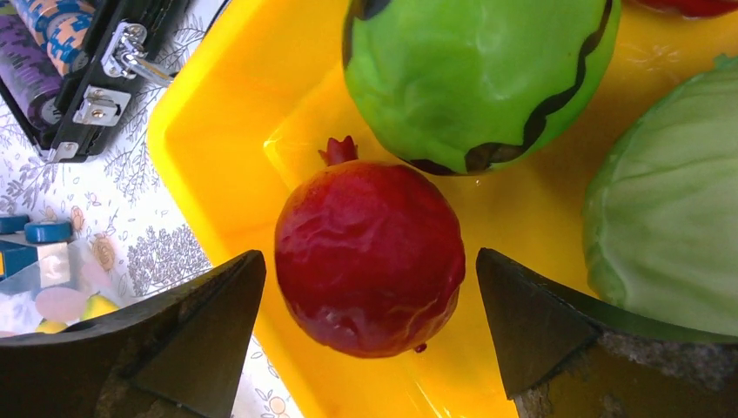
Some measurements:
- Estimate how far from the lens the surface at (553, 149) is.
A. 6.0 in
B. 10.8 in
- A
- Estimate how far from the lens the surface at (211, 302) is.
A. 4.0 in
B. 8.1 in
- A
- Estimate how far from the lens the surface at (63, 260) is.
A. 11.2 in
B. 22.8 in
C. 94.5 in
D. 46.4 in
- A
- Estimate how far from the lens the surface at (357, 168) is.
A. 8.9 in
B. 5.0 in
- B
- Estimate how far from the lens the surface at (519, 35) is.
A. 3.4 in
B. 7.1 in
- A
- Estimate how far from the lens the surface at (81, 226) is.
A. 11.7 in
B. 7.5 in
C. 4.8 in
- A
